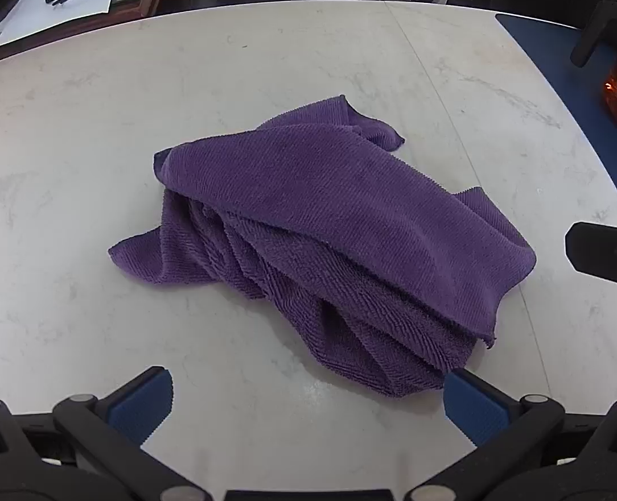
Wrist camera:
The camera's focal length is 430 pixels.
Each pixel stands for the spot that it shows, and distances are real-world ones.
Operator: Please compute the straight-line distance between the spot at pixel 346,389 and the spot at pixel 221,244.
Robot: About 11.3 cm.
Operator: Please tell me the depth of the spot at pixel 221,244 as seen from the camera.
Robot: 24.7 cm.
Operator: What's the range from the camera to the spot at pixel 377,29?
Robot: Approximately 43.8 cm.
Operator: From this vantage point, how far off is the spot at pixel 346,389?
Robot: The camera is 23.6 cm from the spot at pixel 346,389.
